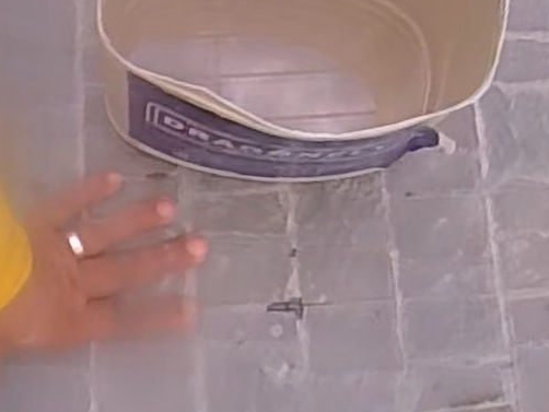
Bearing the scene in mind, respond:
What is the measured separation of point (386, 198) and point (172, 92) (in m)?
0.22

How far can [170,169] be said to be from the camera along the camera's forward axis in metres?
0.52

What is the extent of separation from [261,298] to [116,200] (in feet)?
0.35

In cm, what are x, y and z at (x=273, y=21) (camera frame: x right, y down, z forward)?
(-0.1, -11.5, 53.0)

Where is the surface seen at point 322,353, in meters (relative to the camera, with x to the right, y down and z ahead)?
(0.027, 0.088, 0.520)

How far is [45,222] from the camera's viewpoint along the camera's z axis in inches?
19.33

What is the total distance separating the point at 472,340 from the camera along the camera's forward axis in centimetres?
53.5

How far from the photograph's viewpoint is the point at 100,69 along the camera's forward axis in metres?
0.52

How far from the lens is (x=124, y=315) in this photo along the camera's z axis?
0.49 m

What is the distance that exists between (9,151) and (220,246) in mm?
141

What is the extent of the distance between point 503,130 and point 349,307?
151 mm

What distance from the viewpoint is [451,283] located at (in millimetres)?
539

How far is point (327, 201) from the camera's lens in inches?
21.00

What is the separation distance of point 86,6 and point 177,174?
4.89 inches

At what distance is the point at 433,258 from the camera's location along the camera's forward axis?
540 millimetres

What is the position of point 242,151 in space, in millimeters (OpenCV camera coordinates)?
(-16, -27, 421)

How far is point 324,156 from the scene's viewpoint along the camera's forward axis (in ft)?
1.39
